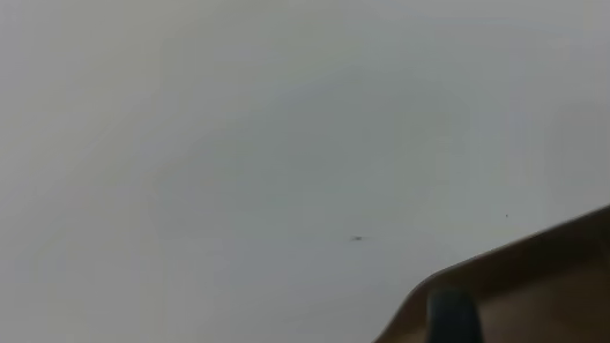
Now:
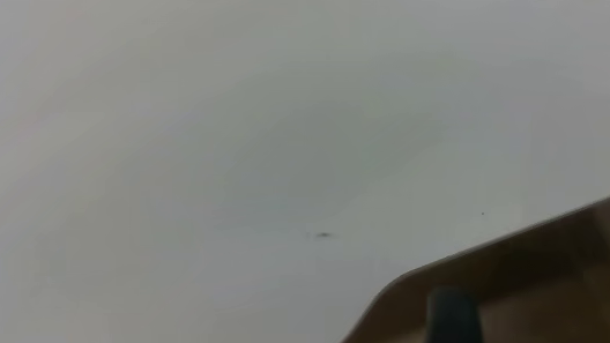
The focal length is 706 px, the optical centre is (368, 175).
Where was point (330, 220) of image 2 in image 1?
[360, 223]
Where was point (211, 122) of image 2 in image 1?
[247, 134]
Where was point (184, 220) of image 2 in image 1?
[224, 226]
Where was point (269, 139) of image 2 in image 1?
[301, 148]
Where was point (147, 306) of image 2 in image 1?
[193, 307]
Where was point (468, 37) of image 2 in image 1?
[488, 45]
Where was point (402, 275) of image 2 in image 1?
[429, 275]
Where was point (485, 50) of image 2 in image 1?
[505, 57]
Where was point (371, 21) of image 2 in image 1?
[395, 32]
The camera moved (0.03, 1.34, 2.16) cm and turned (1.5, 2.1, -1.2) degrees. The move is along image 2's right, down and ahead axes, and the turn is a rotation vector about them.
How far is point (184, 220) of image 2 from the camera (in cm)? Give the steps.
Same point in image 1: (224, 226)
Lens distortion: small
Corrected for the turn = (224, 226) rotated by (-1.5, -2.1, 1.2) degrees = (195, 242)
Parallax in y = 242 - 220 = 22 px
Pixels from centre = 242 - 175 = 67 px
Depth = (focal length * move down - pixels from centre * move ahead) / parallax = (706 * 1.34 - 67 * 2.16) / 22 = (946.04 - 144.72) / 22 = 801.32 / 22 = 36.4 cm
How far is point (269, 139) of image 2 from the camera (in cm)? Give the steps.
Same point in image 1: (301, 148)
Lens distortion: small
Corrected for the turn = (301, 148) rotated by (-1.5, -2.1, 1.2) degrees = (275, 165)
Parallax in y = 165 - 139 = 26 px
Pixels from centre = 165 - 175 = -10 px
Depth = (focal length * move down - pixels from centre * move ahead) / parallax = (706 * 1.34 - (-10) * 2.16) / 26 = (946.04 - (-21.6)) / 26 = 967.64 / 26 = 37.2 cm
